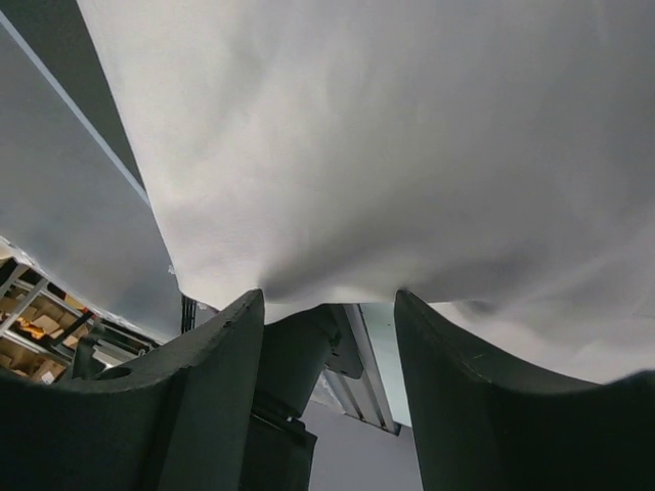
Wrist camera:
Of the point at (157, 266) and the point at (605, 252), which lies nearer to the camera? the point at (605, 252)
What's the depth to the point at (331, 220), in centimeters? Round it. 14 cm
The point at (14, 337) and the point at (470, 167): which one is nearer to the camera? the point at (470, 167)
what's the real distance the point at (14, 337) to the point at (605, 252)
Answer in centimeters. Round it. 429 cm
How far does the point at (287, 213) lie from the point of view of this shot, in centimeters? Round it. 14 cm
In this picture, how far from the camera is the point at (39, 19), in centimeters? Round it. 15 cm
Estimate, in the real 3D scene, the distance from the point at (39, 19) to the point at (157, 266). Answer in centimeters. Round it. 22 cm
